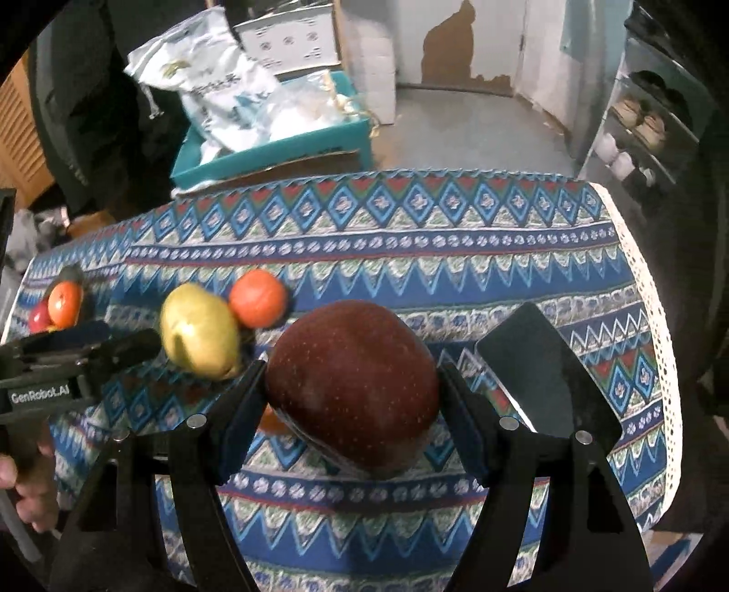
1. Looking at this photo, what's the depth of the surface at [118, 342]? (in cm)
11.0 cm
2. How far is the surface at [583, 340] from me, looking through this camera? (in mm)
184 mm
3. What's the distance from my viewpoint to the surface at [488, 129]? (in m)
0.966 m
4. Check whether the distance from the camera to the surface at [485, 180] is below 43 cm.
Yep
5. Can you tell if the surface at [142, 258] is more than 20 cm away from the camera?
Yep
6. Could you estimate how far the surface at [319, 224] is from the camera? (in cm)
26.2 cm
